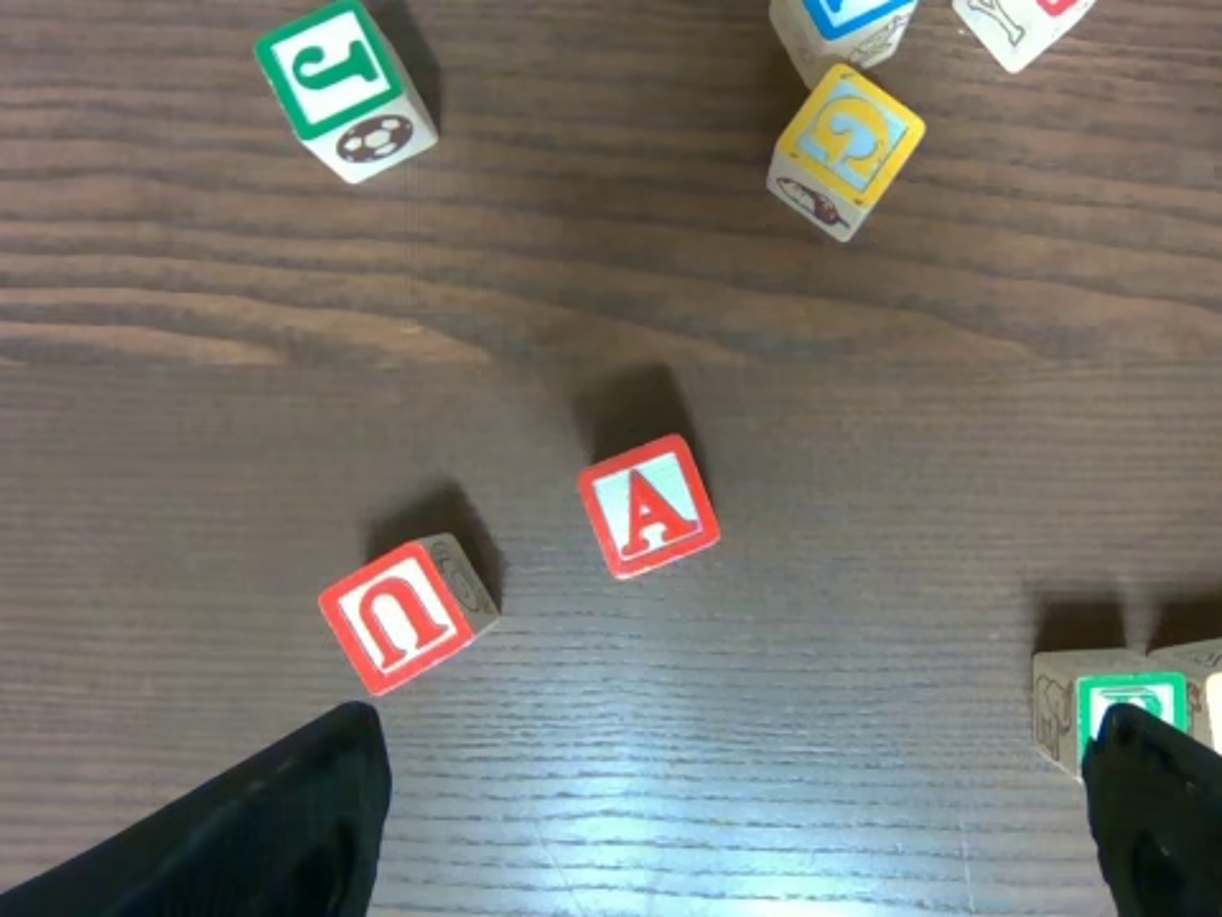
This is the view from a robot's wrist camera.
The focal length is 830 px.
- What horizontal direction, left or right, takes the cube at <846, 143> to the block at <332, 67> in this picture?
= left
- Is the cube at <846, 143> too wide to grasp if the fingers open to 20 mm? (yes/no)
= Yes
